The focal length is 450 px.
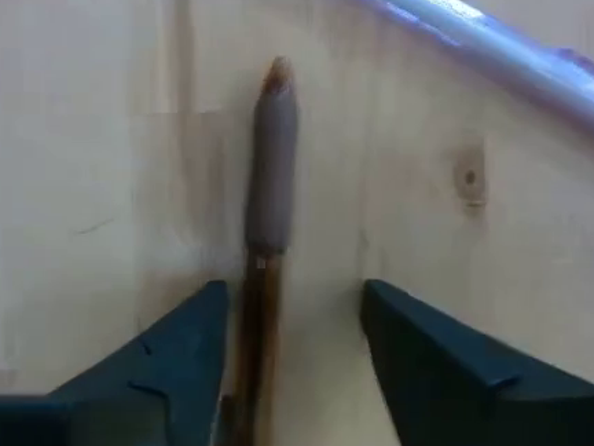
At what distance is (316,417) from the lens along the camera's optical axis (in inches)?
4.04

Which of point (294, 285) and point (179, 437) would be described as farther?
point (294, 285)

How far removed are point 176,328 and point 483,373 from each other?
0.159ft

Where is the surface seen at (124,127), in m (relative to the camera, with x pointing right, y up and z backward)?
(-0.041, 0.023, -0.103)

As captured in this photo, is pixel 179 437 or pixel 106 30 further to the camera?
pixel 106 30

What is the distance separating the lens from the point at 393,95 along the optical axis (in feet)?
0.347

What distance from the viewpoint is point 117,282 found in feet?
0.334

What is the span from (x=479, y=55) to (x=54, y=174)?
103 mm

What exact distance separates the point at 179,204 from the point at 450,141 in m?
0.064

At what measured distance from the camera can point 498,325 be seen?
106mm

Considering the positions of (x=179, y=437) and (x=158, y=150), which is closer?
(x=179, y=437)

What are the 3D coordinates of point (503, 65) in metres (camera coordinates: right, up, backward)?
(0.047, 0.036, -0.106)

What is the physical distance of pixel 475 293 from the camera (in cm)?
10.6

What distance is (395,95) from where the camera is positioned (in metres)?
0.106

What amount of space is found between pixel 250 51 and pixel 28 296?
3.09 inches

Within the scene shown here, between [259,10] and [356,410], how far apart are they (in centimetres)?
9.6

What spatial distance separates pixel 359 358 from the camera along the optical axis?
10.3cm

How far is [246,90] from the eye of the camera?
0.104m

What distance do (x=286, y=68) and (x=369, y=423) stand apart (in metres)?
0.084

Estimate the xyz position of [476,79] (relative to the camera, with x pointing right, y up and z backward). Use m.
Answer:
(0.041, 0.033, -0.106)

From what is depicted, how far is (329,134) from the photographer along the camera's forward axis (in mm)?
104
